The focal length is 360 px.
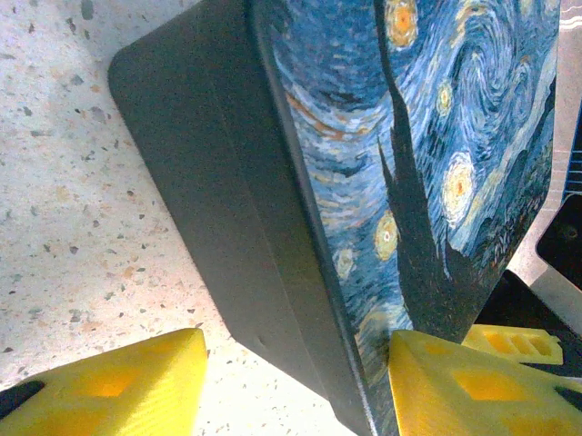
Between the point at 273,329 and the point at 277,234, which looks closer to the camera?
the point at 277,234

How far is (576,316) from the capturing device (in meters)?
0.18

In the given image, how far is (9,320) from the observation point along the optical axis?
0.317 ft

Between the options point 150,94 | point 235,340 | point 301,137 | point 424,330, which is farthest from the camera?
point 235,340

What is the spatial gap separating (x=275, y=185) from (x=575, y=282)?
0.20 m

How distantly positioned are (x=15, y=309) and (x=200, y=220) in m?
0.06

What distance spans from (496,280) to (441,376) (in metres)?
0.10

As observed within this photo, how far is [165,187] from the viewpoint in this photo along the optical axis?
0.11m

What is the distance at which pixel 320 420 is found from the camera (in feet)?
0.67

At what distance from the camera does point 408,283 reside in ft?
0.31

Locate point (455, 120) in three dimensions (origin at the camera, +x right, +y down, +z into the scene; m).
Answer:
(0.046, -0.027, 0.098)

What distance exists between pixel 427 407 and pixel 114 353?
64 mm

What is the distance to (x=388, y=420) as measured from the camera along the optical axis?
98 mm

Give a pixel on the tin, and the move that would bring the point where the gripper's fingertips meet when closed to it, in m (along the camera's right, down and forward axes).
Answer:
[436,136], offset (0.037, -0.055, -0.001)

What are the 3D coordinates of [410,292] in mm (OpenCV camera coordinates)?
(32, 20, 96)

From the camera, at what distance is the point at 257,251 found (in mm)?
86

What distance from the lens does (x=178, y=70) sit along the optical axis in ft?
0.23

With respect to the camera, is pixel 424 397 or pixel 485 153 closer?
pixel 424 397
